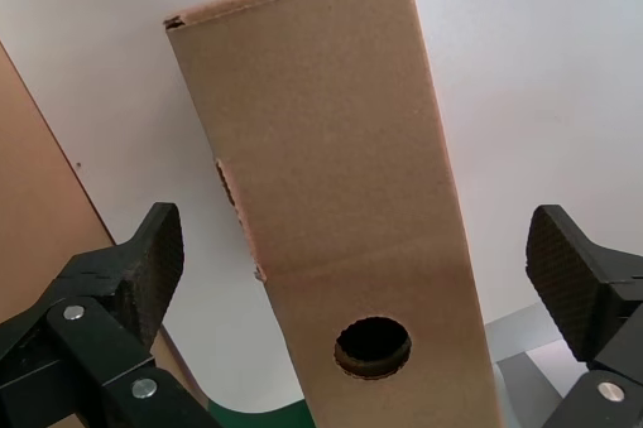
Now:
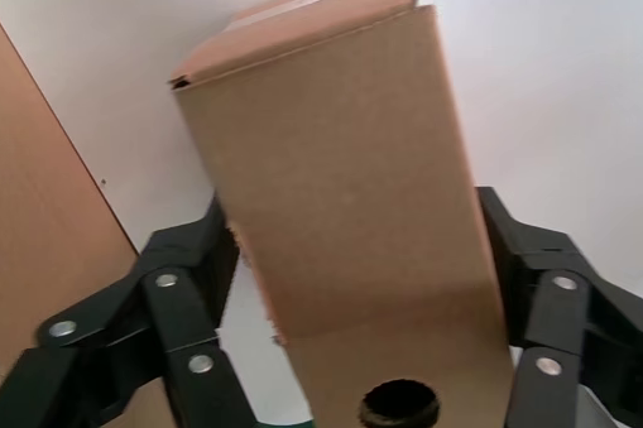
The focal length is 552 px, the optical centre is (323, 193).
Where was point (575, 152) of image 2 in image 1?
[542, 149]
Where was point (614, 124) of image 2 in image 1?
[580, 123]
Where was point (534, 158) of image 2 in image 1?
[503, 154]
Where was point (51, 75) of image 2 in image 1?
[29, 57]
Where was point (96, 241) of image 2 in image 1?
[70, 223]
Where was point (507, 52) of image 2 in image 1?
[477, 49]
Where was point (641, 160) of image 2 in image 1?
[605, 159]
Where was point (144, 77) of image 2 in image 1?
[122, 63]
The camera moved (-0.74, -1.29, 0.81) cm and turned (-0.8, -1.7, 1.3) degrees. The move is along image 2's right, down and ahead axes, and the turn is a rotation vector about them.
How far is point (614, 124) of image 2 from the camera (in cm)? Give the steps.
Same point in image 1: (580, 123)
Lens distortion: small
Corrected for the turn = (580, 123) rotated by (0.8, 1.7, -1.3) degrees = (599, 108)
Parallax in y = 108 - 124 = -16 px
Pixels from centre = 108 - 193 = -85 px
Depth = (focal length · move down - pixels from centre · move ahead) / parallax = (552 · (-1.29) - (-85) · 0.81) / (-16) = (-712.08 - (-68.85)) / (-16) = -643.23 / (-16) = 40.2 cm
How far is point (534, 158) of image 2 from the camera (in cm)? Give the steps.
Same point in image 1: (503, 154)
Lens distortion: small
Corrected for the turn = (503, 154) rotated by (0.8, 1.7, -1.3) degrees = (520, 141)
Parallax in y = 141 - 158 = -17 px
Pixels from centre = 141 - 193 = -52 px
Depth = (focal length · move down - pixels from centre · move ahead) / parallax = (552 · (-1.29) - (-52) · 0.81) / (-17) = (-712.08 - (-42.12)) / (-17) = -669.96 / (-17) = 39.4 cm
